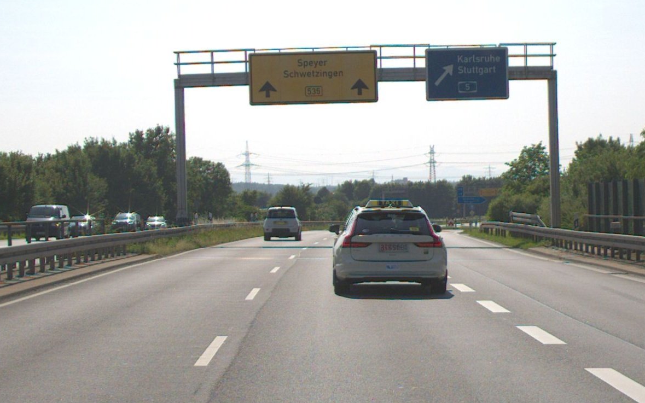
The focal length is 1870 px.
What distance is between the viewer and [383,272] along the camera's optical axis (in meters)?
29.3

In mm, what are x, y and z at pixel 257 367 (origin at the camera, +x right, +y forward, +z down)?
(-606, 17431, 1533)

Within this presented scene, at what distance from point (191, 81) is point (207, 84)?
67 cm

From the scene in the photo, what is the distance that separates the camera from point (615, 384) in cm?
1577

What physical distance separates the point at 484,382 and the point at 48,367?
4.18m

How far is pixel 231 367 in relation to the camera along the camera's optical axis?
1740cm

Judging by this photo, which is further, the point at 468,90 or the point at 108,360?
the point at 468,90

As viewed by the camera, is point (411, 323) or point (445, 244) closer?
point (411, 323)

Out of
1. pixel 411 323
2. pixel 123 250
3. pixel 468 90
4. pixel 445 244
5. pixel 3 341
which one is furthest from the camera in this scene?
pixel 468 90

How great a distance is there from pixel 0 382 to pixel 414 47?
6179 centimetres

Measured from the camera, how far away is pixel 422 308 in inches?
1071

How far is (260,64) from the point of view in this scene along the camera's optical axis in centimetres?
7685

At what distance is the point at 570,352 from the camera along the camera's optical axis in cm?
1923

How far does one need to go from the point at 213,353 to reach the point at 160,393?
3.99m

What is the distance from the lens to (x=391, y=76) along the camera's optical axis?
76453 mm

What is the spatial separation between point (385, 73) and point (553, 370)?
59504mm

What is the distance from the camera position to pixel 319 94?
7655 cm

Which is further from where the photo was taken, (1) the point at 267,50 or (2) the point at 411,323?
(1) the point at 267,50

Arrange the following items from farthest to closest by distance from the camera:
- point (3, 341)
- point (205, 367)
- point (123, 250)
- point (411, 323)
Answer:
point (123, 250)
point (411, 323)
point (3, 341)
point (205, 367)

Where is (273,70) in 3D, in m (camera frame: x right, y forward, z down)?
(-2.01, 76.60, -5.32)

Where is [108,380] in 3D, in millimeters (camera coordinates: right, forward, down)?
(-1834, 16091, 1522)

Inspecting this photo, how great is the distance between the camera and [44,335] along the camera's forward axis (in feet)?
70.5

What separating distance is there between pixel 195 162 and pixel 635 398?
206ft
